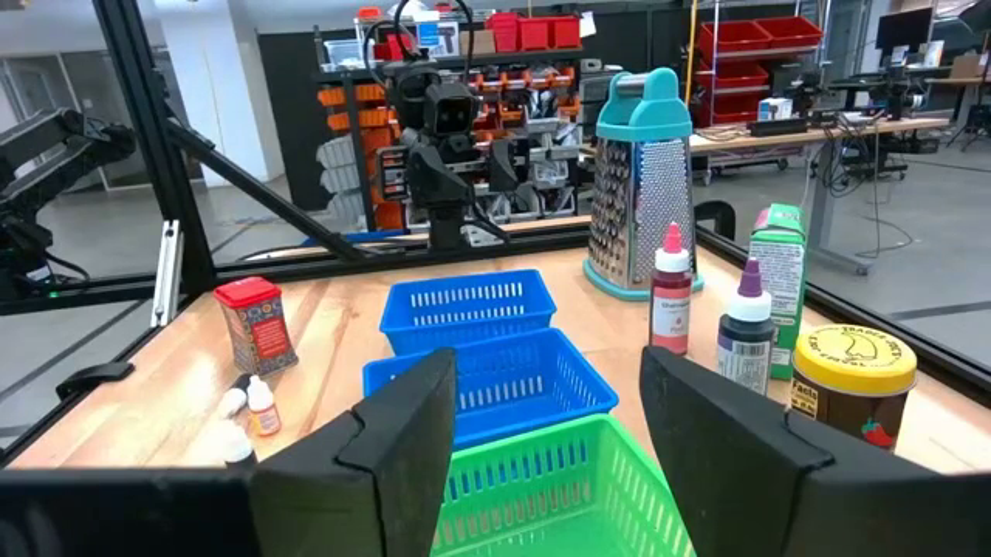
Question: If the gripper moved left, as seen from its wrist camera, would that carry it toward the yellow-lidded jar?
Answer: No.

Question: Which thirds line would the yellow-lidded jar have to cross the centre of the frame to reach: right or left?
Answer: Left.

